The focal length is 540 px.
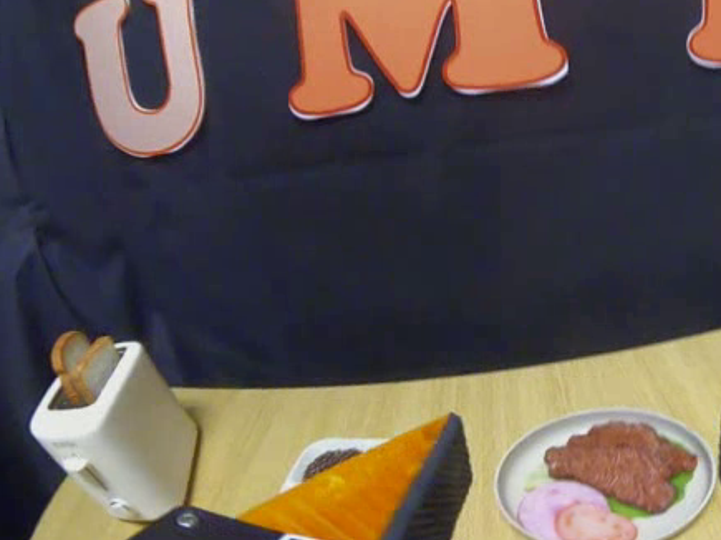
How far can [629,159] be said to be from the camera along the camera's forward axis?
1.937 feet

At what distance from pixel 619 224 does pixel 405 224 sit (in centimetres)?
28.3

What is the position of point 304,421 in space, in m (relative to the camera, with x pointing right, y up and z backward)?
(-0.090, -0.228, -0.711)

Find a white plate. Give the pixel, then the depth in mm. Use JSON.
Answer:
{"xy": [521, 466], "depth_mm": 492}

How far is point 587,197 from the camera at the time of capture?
631mm

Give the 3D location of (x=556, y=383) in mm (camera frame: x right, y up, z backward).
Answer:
(229, -165, -629)

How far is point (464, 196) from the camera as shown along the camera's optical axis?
2.229 ft

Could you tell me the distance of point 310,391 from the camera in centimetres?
78.2

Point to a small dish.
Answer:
[332, 458]

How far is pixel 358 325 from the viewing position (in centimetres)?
83.2

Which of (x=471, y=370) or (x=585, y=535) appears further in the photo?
(x=471, y=370)

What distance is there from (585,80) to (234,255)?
58.7 cm

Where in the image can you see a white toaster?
(111, 431)

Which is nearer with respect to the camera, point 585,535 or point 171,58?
point 585,535

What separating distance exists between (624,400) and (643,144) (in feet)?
1.174

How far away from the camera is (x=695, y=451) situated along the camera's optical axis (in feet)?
1.323

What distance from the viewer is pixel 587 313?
712mm

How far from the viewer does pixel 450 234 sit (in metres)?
0.713

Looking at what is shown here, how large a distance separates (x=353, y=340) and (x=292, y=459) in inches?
10.71

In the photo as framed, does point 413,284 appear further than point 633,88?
Yes
